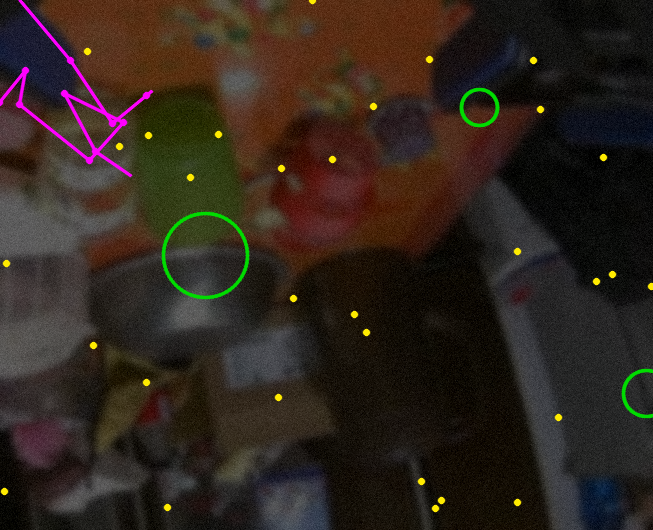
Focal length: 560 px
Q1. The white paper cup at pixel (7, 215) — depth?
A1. about 29.7 cm

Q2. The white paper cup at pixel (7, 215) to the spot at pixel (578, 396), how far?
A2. about 171.8 cm

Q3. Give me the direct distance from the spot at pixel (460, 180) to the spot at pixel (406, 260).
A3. about 17.6 cm

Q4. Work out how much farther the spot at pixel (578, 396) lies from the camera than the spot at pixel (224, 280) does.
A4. about 104.6 cm

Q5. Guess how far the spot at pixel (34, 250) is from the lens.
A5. about 33.1 cm

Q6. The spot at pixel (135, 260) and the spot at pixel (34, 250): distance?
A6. about 20.0 cm

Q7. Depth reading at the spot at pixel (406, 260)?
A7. about 70.5 cm

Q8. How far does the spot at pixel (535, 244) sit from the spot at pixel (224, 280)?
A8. about 95.3 cm

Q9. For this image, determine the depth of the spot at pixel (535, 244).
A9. about 129.6 cm

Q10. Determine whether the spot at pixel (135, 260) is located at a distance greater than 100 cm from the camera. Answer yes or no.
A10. no

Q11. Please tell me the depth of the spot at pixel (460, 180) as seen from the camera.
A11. about 55.3 cm

